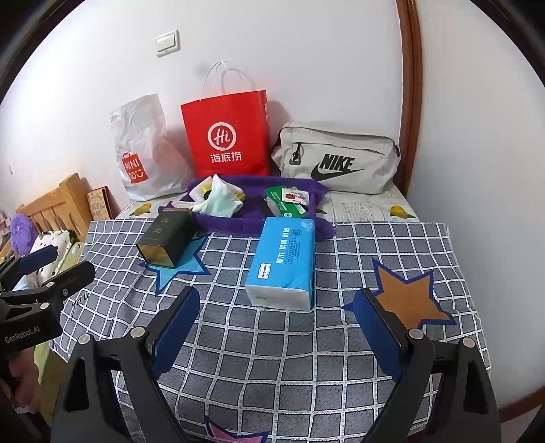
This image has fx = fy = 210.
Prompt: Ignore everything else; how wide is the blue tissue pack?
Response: 90 millimeters

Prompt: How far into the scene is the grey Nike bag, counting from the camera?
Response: 514 millimeters

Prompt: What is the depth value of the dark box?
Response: 347 millimeters

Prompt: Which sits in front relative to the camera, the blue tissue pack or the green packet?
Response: The blue tissue pack

